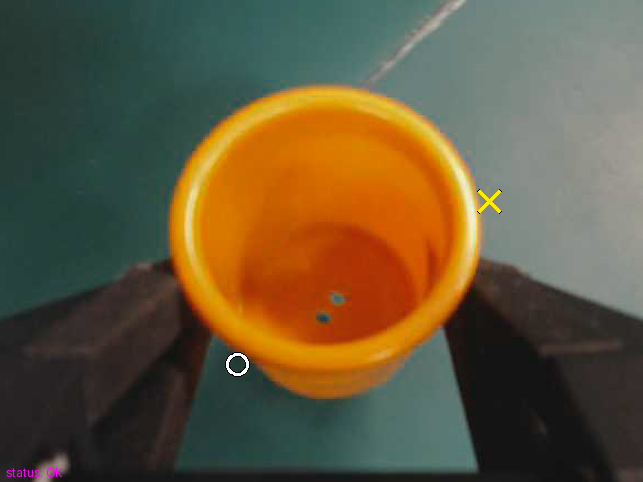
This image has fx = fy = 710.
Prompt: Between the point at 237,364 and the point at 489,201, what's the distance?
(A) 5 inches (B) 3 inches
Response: B

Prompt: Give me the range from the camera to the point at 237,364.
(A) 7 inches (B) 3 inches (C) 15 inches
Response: A

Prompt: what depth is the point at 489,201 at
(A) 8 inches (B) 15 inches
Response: A

